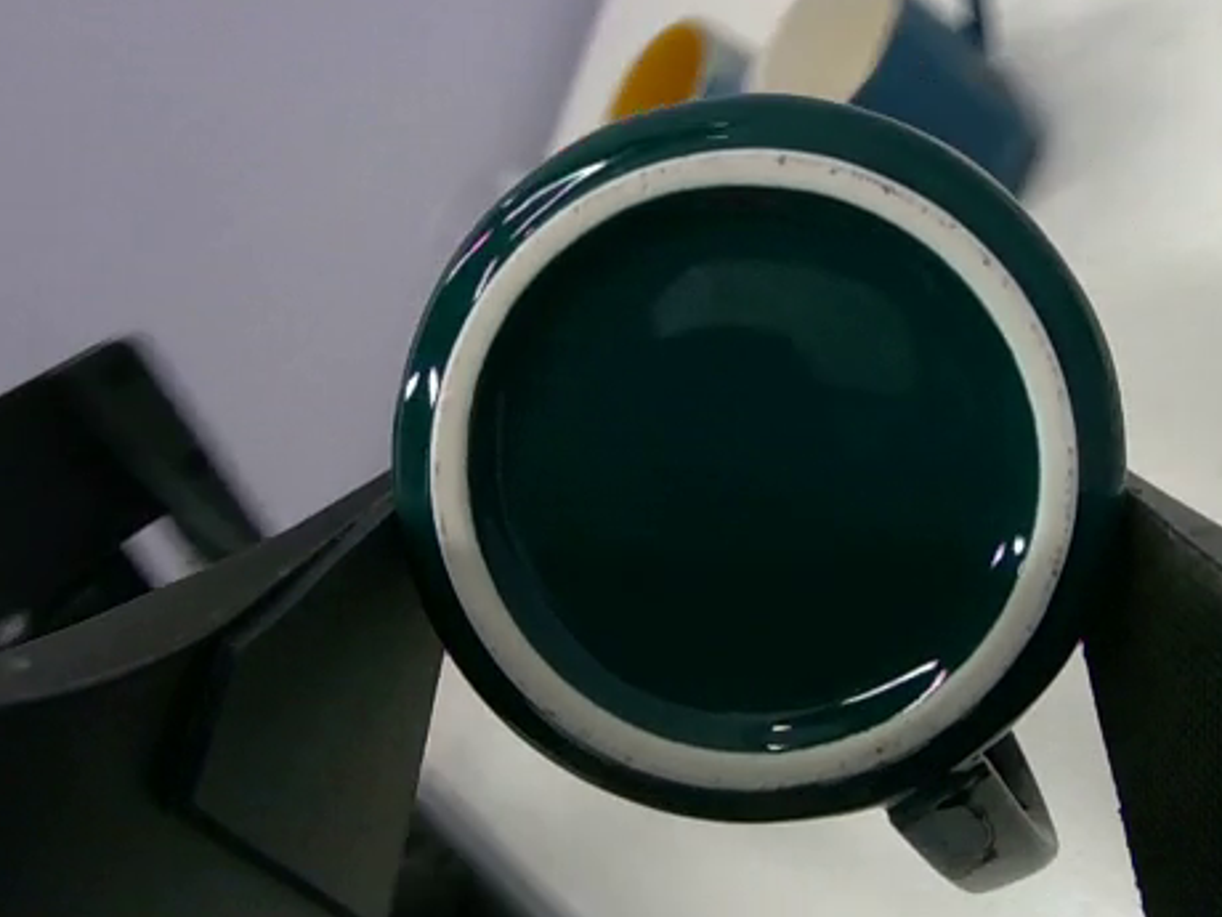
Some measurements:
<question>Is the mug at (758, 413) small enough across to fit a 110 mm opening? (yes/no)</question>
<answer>yes</answer>
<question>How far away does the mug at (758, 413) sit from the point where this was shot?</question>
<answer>111 mm.</answer>
